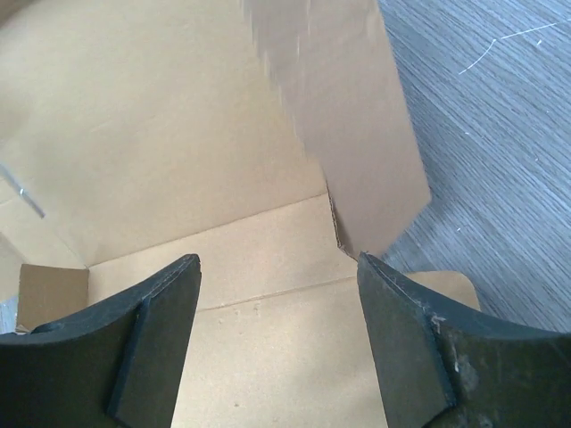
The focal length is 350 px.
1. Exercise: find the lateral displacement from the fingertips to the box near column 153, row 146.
left: 8.7cm
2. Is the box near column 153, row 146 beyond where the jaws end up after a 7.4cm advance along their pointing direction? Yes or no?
yes
